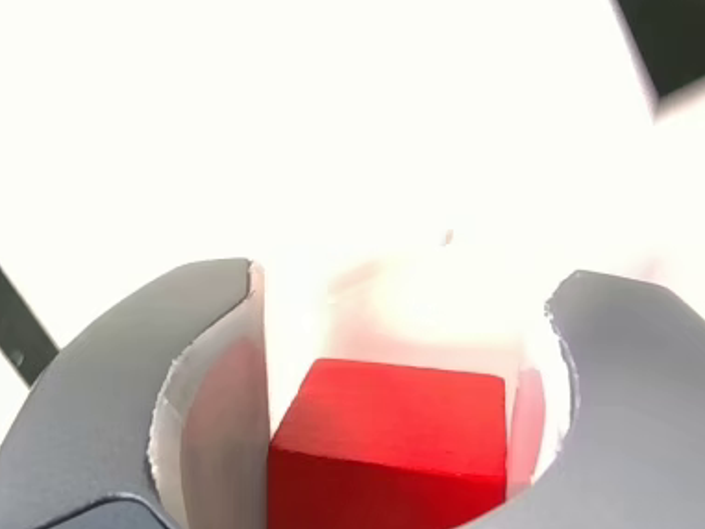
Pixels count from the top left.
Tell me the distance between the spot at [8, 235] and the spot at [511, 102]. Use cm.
My estimate is 14.1 centimeters.
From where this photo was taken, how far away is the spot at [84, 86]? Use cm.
Approximately 18.5 centimeters.
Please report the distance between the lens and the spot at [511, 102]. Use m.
That's 0.176 meters.
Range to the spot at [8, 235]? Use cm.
Its depth is about 20.1 centimeters.
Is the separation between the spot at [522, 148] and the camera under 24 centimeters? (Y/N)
Y
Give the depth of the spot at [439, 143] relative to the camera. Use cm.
Maybe 18.0 centimeters.
